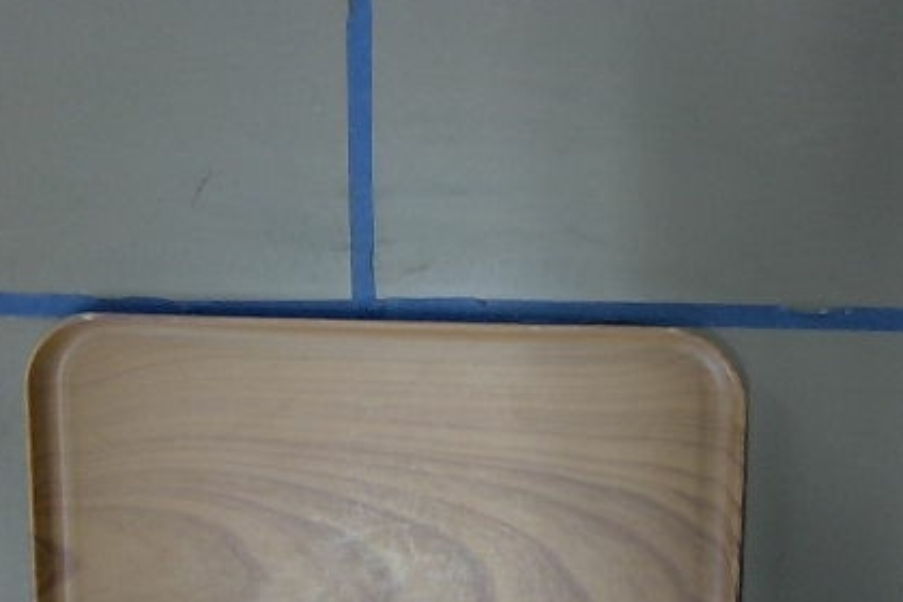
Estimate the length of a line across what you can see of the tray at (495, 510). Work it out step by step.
True span: about 31.6 cm
Edge pixels: (35, 558), (738, 574)
Span in pixels = sqrt((738 - 35)^2 + (574 - 558)^2) = 703 px
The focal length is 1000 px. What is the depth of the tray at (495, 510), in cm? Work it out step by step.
Depth = focal length * true span / span in pixels = 1000 * 31.6 / 703 = 45.0 cm
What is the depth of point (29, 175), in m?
0.439
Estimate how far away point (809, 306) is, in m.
0.421
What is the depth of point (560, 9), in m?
0.416
